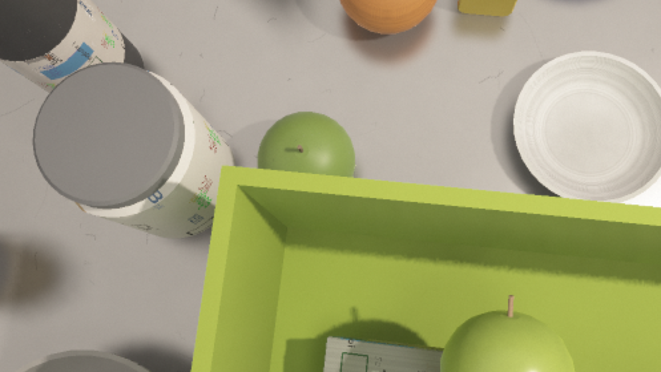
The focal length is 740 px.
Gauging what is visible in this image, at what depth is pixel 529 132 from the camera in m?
0.480

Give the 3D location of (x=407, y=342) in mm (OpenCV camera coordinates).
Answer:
(48, 97, 470)

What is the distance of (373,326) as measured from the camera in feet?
1.554

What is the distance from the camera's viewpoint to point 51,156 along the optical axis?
14.44 inches

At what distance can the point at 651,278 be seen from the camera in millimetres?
465

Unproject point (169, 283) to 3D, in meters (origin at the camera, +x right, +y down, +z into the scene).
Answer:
(-0.104, 0.063, 0.491)

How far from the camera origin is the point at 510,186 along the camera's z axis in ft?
1.589

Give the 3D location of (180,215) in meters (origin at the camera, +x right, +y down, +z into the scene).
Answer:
(-0.084, 0.017, 0.424)

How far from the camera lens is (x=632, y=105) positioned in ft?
1.576

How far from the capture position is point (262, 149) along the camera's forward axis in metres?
0.454

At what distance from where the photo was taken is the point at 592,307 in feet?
1.526

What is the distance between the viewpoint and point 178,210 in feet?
1.356
